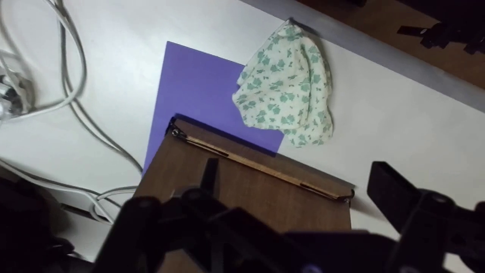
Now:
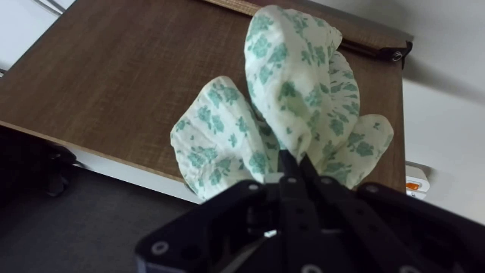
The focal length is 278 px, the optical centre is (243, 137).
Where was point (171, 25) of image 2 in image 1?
hidden
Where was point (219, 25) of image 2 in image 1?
[243, 178]
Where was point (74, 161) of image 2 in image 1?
[70, 252]
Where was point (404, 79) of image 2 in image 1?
[350, 210]
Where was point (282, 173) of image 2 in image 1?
on the gripper
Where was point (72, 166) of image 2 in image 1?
[68, 256]
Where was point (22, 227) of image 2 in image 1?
out of view
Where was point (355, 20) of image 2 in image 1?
[322, 174]
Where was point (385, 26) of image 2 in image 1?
[339, 179]
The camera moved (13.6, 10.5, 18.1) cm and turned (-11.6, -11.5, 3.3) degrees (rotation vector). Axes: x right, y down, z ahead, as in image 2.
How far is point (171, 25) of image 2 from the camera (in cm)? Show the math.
In image 1: hidden, so can't triangulate
Depth ~ 32.8 cm
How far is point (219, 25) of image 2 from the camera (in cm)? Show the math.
In image 1: (243, 178)
Lens distortion: small
Corrected for the turn = (243, 178) rotated by (11.6, 11.5, -3.3) degrees = (300, 120)
Disparity in y = 120 - 25 = 95 px
Pixels from centre = 120 - 137 = -17 px
Depth = (focal length * move down - pixels from centre * move ahead) / disparity = (278 * 10.5 - (-17) * 18.1) / 95 = (2919 - (-307.7)) / 95 = 3226.7 / 95 = 34.0 cm
